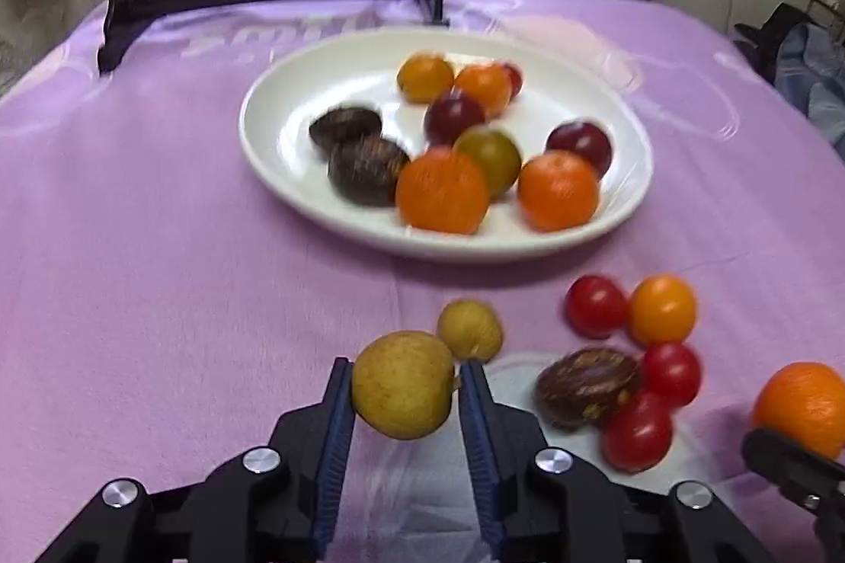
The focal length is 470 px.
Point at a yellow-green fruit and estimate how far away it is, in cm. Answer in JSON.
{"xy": [405, 373], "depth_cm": 11.3}
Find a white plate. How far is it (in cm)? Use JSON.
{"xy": [329, 74], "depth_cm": 32.7}
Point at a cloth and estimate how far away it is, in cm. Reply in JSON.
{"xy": [97, 301], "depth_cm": 20.1}
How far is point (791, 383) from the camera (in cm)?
12.1
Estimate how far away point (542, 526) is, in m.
0.069
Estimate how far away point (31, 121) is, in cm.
30.3
